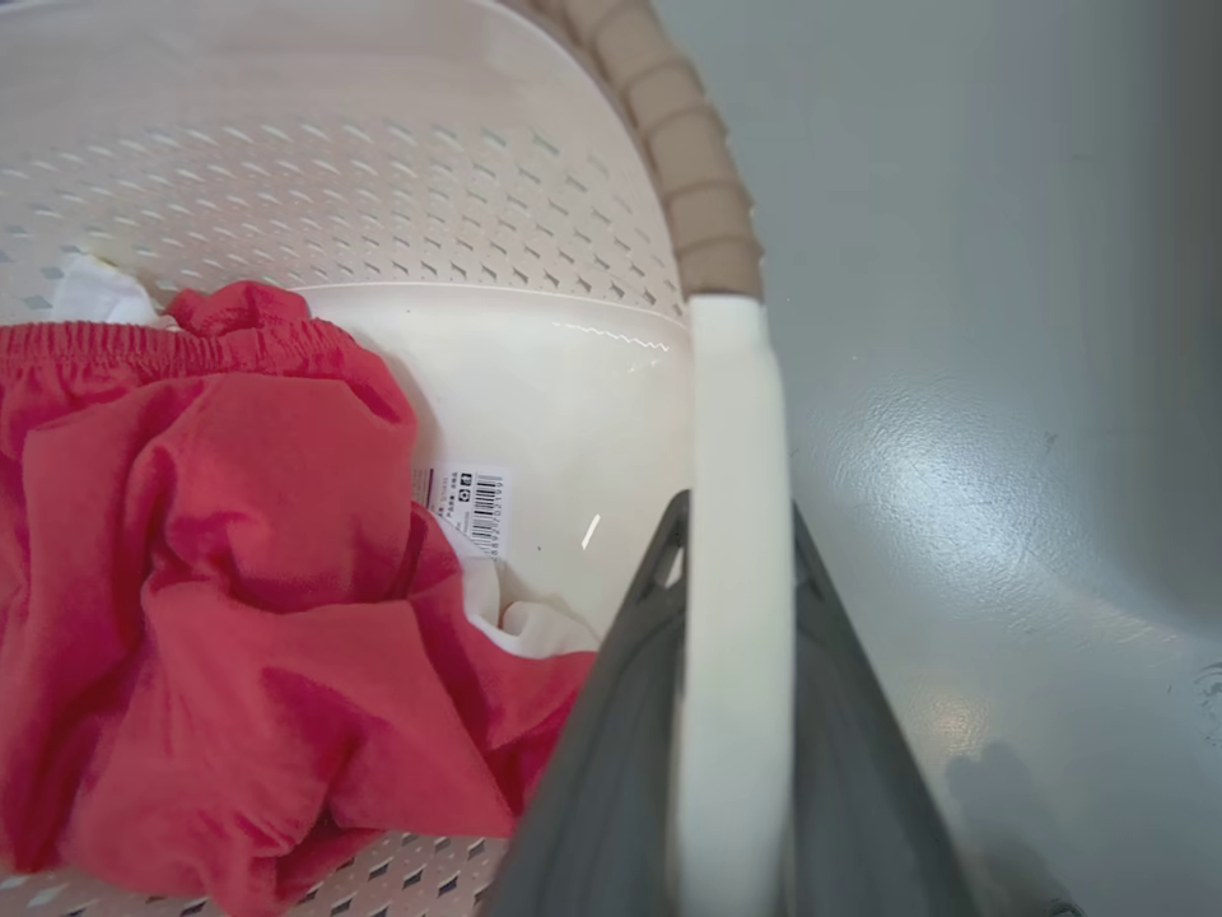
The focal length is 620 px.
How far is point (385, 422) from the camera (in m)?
0.211
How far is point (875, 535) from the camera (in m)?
0.349
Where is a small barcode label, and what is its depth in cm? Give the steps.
Location: (465, 492)
Edges: (425, 505), (506, 513)
Size in pixels = sqrt((506 - 425)^2 + (513 - 505)^2) = 81 px
Physical size ≈ 2.9 cm
Distance from the camera = focal length * physical size / size in pixels = 620 * 2.9 / 81 = 22.2 cm
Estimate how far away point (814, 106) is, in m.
0.353
